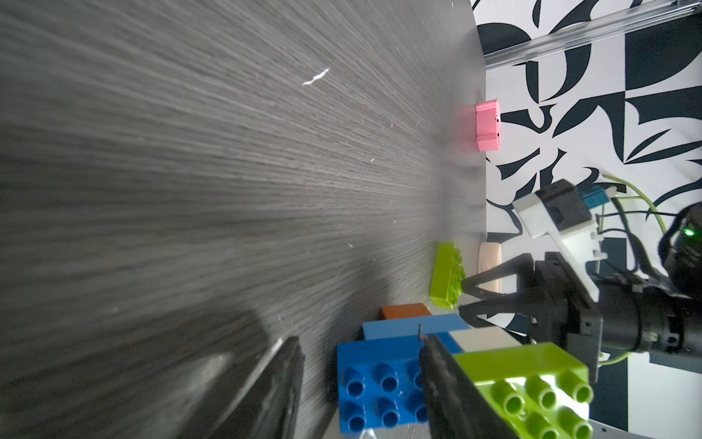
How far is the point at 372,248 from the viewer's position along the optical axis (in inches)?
6.42

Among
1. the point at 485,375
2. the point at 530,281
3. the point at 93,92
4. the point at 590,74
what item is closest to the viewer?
the point at 93,92

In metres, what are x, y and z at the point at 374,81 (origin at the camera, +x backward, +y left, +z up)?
(-0.167, -0.012, 0.083)

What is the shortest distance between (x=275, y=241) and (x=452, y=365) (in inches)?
2.93

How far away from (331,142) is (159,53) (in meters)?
0.074

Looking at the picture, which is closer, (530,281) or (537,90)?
(530,281)

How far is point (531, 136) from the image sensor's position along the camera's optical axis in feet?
2.217

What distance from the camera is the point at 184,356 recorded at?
0.073m

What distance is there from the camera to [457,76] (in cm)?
38.3

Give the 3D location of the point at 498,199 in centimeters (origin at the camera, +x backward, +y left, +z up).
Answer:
(-71.5, -41.1, 3.3)

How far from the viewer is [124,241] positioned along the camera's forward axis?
0.062m

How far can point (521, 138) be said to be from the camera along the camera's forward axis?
689 mm

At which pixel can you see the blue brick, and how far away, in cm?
(379, 383), 11.2 cm

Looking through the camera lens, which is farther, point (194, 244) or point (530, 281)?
point (530, 281)

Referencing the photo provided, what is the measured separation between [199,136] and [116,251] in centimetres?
3.6

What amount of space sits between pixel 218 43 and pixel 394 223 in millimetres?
147

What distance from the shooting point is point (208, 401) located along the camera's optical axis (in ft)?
0.256

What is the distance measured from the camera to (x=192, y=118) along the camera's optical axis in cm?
7.4
